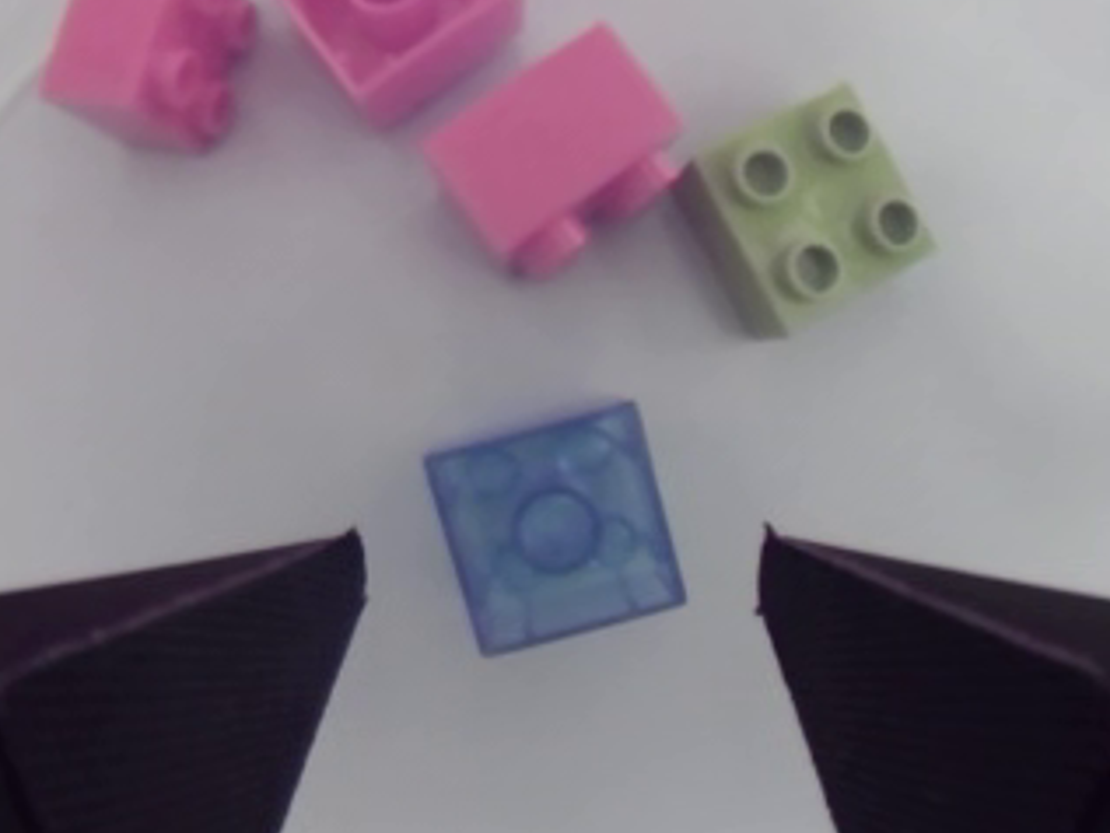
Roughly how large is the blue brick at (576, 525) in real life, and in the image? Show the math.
Physical size ≈ 3.1 cm
Edges: (453, 558), (660, 503)
Size in the image = √((660 - 453)² + (558 - 503)²) = 214 px
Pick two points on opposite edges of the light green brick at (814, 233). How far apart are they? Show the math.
Physical size ≈ 2.9 cm
Edges: (756, 128), (850, 296)
Size in the image = √((850 - 756)² + (296 - 128)²) = 193 px
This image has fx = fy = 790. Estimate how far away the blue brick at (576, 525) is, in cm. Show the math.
Depth = focal length × physical size / size in the image = 790 × 3.1 / 214 = 11.4 cm
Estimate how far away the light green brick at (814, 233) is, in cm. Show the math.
Depth = focal length × physical size / size in the image = 790 × 2.9 / 193 = 11.9 cm
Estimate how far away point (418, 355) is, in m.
0.133
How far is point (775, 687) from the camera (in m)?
0.136
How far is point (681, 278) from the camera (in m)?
0.135
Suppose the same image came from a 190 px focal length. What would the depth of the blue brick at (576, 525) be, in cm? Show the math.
Depth = focal length × physical size / size in the image = 190 × 3.1 / 214 = 2.8 cm
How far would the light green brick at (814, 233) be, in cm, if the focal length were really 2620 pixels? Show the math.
Depth = focal length × physical size / size in the image = 2620 × 2.9 / 193 = 39.4 cm
